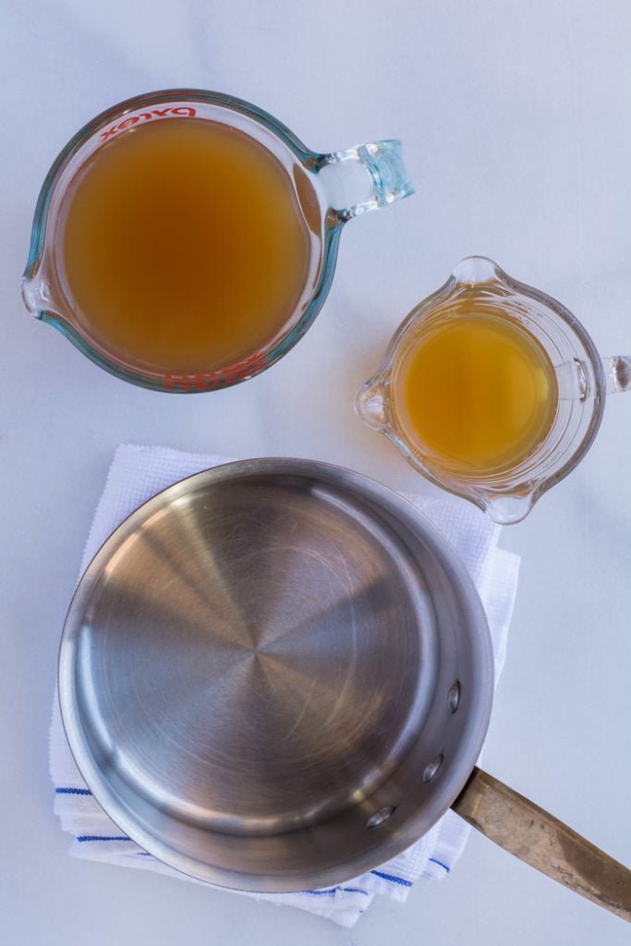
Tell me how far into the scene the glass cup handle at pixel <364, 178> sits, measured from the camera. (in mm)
566 mm
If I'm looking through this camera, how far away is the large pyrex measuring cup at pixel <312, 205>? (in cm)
58.2 cm
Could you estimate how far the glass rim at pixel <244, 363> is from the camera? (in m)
0.589 m
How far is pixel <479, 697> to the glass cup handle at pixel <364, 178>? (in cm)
22.7 cm
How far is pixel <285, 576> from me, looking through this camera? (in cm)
65.9 cm
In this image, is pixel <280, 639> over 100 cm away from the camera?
no
